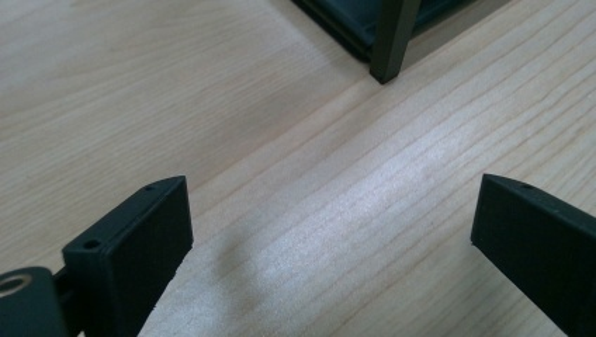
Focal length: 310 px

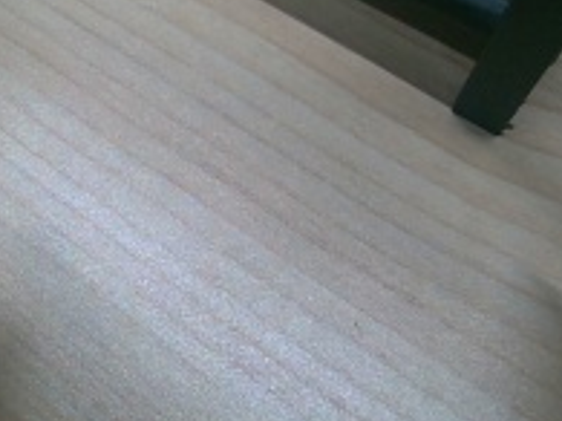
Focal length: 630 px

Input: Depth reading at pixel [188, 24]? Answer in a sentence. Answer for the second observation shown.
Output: Pixel [188, 24] has a depth from the camera of 15.0cm.
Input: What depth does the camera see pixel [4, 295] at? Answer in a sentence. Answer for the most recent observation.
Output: The distance between the lens and pixel [4, 295] is 11.7cm.
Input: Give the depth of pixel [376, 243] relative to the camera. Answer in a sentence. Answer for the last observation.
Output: From the look of it, pixel [376, 243] is 12.6cm from the camera.
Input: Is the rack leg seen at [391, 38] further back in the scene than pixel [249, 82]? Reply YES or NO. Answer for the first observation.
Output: NO
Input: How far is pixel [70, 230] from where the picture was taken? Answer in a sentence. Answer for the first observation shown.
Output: From the look of it, pixel [70, 230] is 15.5cm from the camera.
